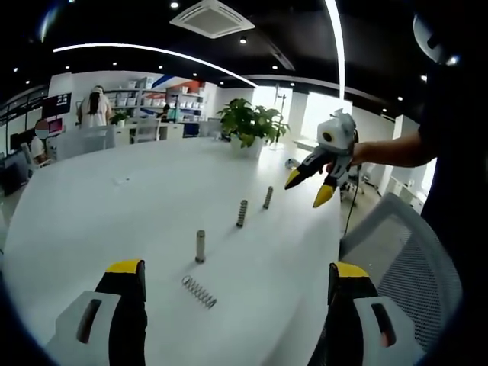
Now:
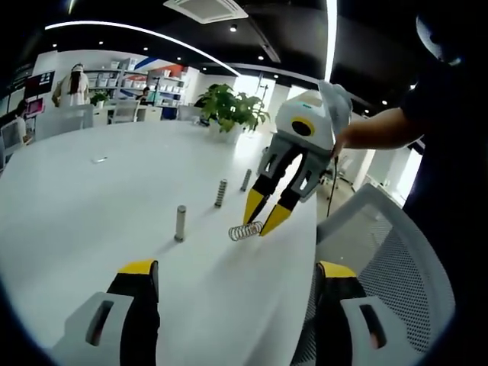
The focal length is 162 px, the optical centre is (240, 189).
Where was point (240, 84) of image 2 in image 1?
[258, 95]
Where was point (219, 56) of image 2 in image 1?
[234, 69]
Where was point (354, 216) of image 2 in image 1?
[377, 228]
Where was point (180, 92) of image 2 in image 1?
[200, 108]
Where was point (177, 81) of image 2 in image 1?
[196, 97]
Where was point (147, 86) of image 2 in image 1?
[167, 104]
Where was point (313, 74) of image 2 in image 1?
[328, 78]
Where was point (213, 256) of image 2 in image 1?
[233, 277]
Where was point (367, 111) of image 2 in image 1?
[385, 110]
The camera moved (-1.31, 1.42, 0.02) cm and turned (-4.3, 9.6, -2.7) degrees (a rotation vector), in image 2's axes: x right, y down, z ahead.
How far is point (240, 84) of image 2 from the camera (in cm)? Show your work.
In image 1: (258, 95)
Lens distortion: too large to triangulate
Estimated depth ≈ 528.6 cm
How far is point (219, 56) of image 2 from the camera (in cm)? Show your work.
In image 1: (234, 69)
Lens distortion: too large to triangulate
Estimated depth ≈ 418.3 cm
